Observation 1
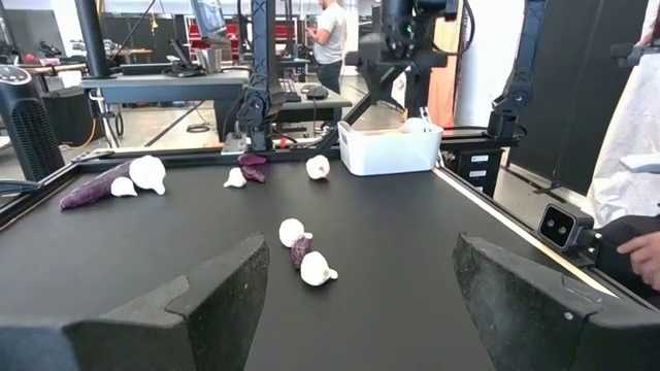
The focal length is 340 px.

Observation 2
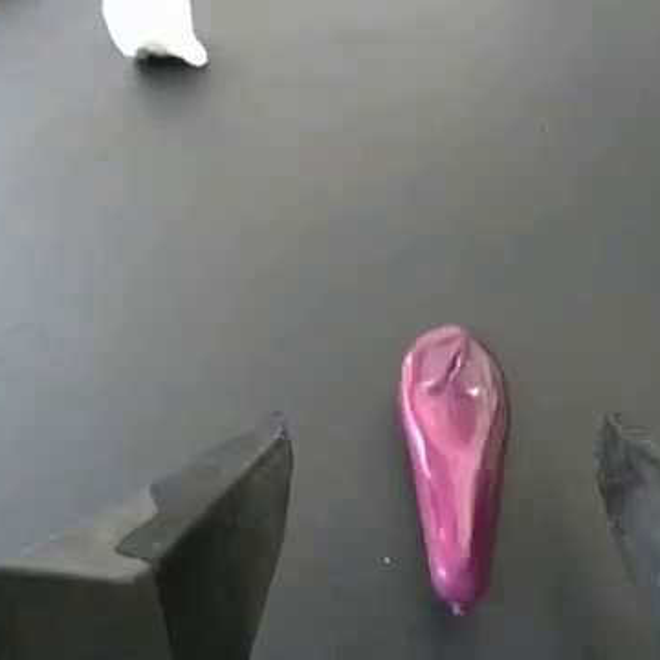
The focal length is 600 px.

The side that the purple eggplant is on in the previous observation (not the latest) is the left.
